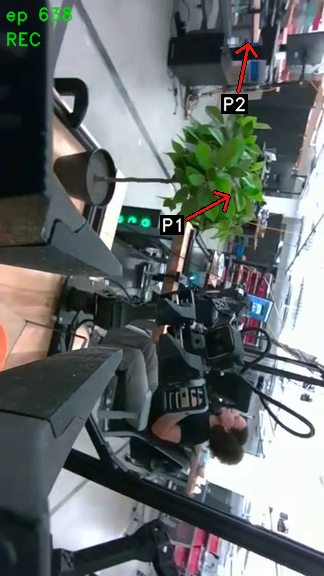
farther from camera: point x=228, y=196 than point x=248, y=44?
no
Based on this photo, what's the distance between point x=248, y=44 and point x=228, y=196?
417.3 centimeters
